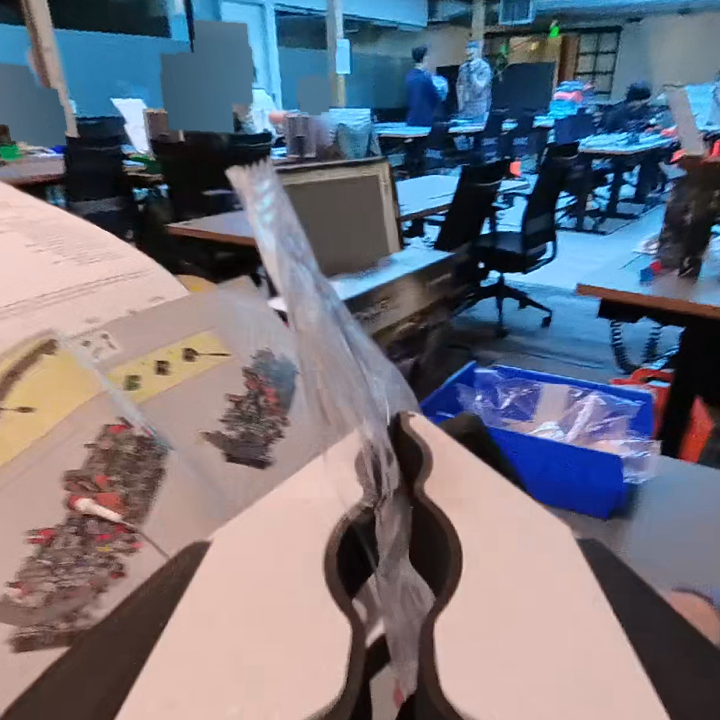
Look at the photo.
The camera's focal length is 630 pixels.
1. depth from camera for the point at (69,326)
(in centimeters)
Roughly 50.2 cm from the viewpoint.
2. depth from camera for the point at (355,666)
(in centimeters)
Roughly 6.9 cm from the viewpoint.
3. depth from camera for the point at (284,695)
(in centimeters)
Roughly 6.6 cm from the viewpoint.
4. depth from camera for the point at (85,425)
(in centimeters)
Roughly 42.7 cm from the viewpoint.
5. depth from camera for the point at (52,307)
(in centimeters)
Roughly 51.2 cm from the viewpoint.
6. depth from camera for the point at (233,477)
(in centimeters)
Roughly 49.9 cm from the viewpoint.
